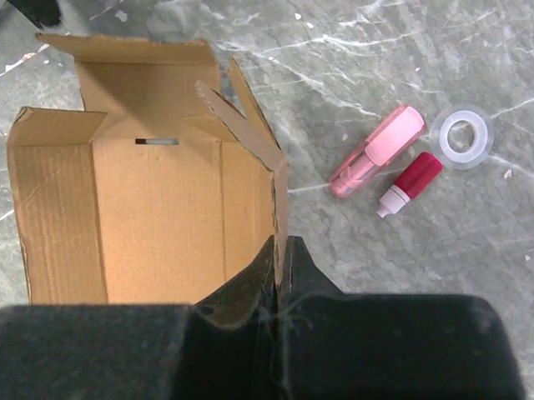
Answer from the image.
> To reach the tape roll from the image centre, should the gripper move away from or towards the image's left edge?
Away from.
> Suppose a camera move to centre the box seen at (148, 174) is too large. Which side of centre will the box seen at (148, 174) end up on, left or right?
Right.
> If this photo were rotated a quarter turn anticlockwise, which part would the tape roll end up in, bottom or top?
Top.
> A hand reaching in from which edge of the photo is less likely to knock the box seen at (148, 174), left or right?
Right.
